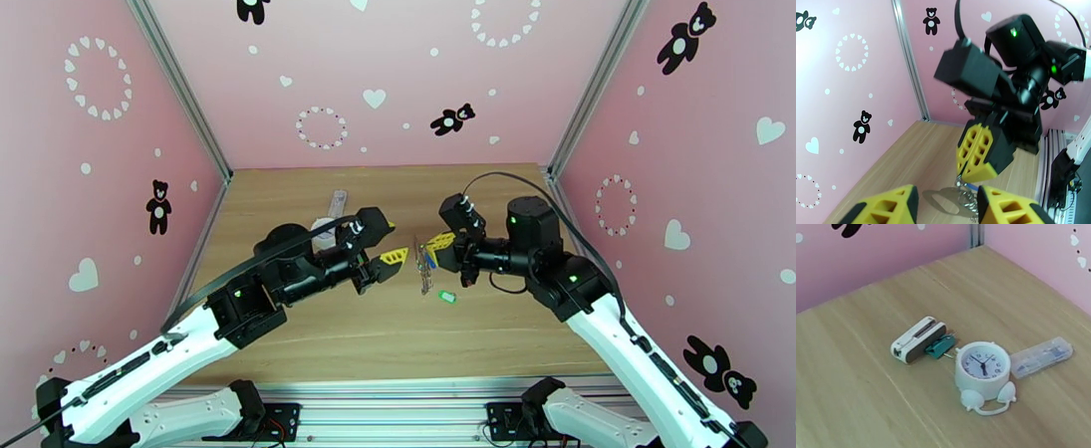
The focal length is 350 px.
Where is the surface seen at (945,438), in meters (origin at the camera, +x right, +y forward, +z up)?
(0.004, 0.477, -0.141)

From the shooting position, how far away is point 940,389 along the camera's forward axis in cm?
54.3

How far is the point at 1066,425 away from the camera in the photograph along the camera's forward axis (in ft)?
1.604

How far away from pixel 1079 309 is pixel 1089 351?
127mm

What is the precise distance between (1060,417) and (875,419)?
0.916 ft

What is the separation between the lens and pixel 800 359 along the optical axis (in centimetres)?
59.7

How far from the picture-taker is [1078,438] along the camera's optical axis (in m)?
0.472

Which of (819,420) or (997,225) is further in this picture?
(997,225)

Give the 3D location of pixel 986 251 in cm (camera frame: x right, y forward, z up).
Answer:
(11.7, 88.7, 21.9)

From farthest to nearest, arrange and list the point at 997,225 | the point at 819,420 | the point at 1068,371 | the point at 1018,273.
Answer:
1. the point at 997,225
2. the point at 1018,273
3. the point at 1068,371
4. the point at 819,420

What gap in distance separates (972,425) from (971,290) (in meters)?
0.343

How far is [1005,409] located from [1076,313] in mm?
304

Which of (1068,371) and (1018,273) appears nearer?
(1068,371)

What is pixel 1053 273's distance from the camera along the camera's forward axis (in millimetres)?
760

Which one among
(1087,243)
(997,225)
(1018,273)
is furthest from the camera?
(997,225)

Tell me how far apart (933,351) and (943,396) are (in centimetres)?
9.2

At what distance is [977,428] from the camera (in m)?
0.489

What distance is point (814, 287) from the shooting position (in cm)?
77.6

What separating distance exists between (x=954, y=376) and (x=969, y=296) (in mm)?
233

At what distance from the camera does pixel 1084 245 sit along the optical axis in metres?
0.651

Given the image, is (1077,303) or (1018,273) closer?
(1077,303)

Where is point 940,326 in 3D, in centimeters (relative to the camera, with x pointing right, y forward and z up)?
(-0.4, 61.4, 1.7)

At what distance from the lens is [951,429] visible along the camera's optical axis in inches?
19.21
